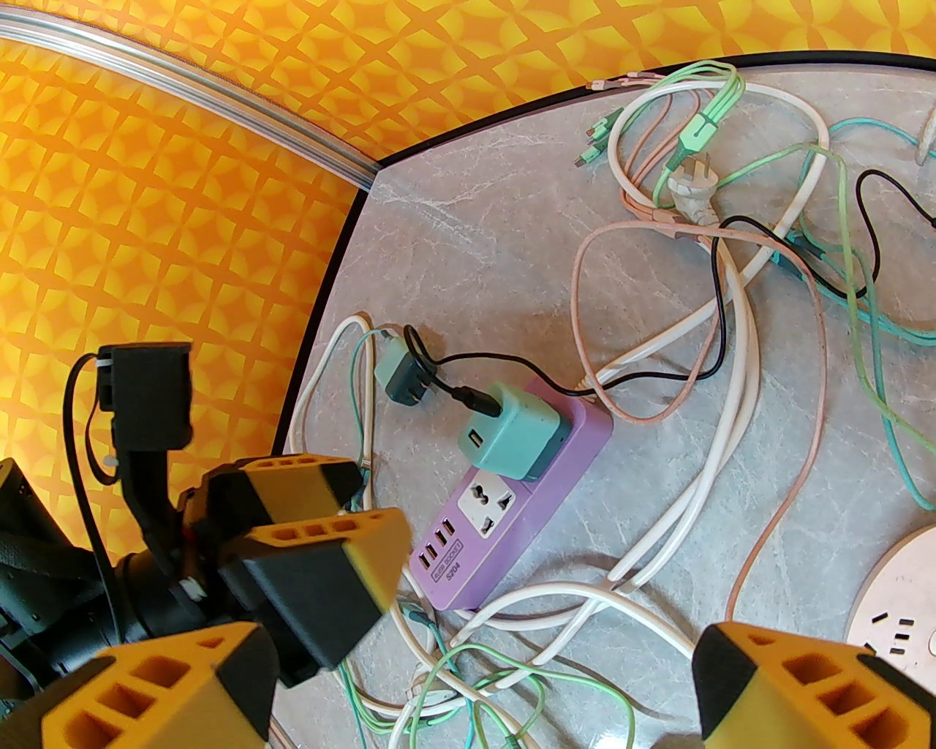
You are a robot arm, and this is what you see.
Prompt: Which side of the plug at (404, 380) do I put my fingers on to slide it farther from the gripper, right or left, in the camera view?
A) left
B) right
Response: B

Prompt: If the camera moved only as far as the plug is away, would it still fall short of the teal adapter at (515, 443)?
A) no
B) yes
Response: A

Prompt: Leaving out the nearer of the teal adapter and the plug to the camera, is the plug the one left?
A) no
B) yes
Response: B

